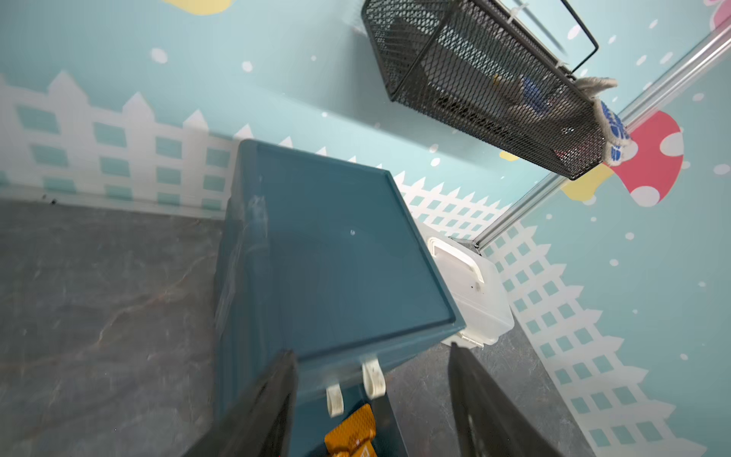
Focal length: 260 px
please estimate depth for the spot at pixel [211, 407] 0.290 metres.
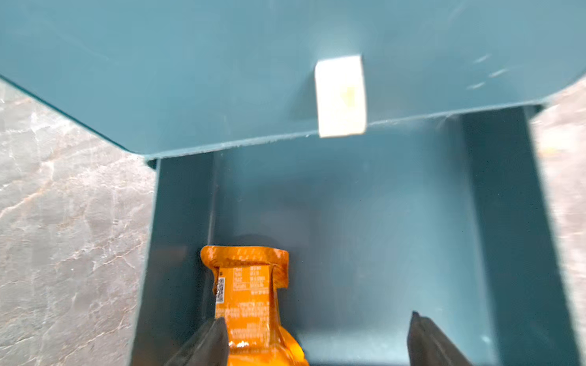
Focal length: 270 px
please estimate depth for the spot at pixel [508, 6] 0.066 metres.
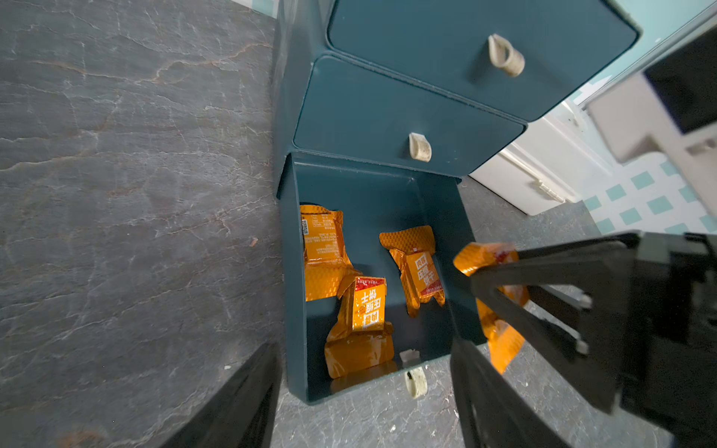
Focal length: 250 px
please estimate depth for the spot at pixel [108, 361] 0.154 metres.
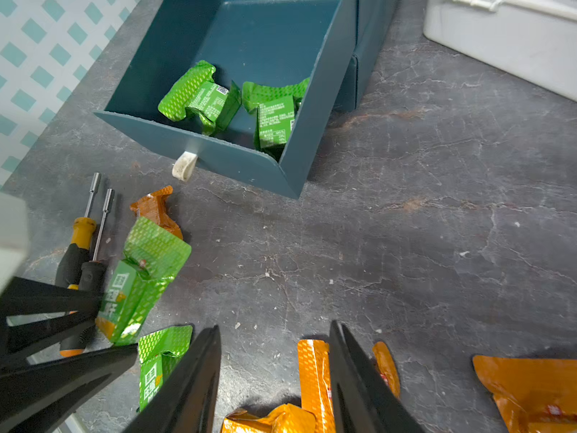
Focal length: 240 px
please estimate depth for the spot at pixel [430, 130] 0.263 metres.
